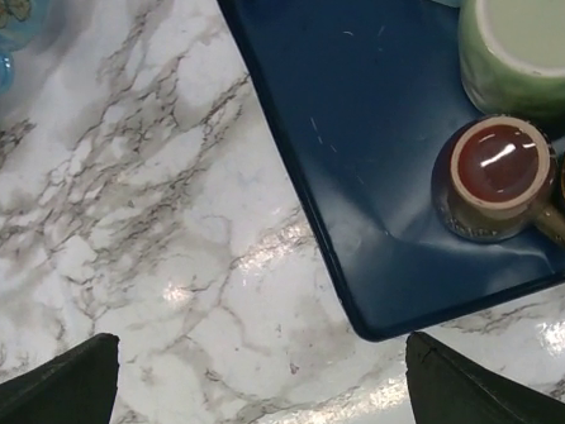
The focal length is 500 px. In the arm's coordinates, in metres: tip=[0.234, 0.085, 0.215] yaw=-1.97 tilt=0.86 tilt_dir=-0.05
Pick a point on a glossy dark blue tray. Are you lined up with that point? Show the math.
Glossy dark blue tray: pixel (351, 57)
Going straight down, the gripper lands at: (381, 286)
Error right in the picture ≈ -0.019 m
Error up in the picture ≈ 0.150 m
Picture right, in the arm's axes = (cos(yaw), sin(yaw)) = (cos(-1.97), sin(-1.97)) = (-0.389, -0.921)
Picture up, in the arm's axes = (-sin(yaw), cos(yaw)) = (0.921, -0.389)
Move = error right * picture right + error up * picture up = -0.019 * (-0.389, -0.921) + 0.150 * (0.921, -0.389) = (0.146, -0.041) m
New position = tip + move = (0.234, 0.085) + (0.146, -0.041) = (0.380, 0.044) m
Distance to move = sqrt(0.146^2 + (-0.041)^2) = 0.152 m
Lined up (within 0.02 m)? 0.152 >= 0.02, so no
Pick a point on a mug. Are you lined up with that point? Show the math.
Mug: pixel (551, 44)
Going straight down, the gripper lands at: (381, 286)
Error right in the picture ≈ 0.088 m
Error up in the picture ≈ 0.114 m
Picture right, in the arm's axes = (cos(yaw), sin(yaw)) = (cos(-1.97), sin(-1.97)) = (-0.389, -0.921)
Picture up, in the arm's axes = (-sin(yaw), cos(yaw)) = (0.921, -0.389)
Move = error right * picture right + error up * picture up = 0.088 * (-0.389, -0.921) + 0.114 * (0.921, -0.389) = (0.071, -0.125) m
New position = tip + move = (0.234, 0.085) + (0.071, -0.125) = (0.305, -0.040) m
Distance to move = sqrt(0.071^2 + (-0.125)^2) = 0.144 m
Lined up (within 0.02 m)? 0.144 >= 0.02, so no
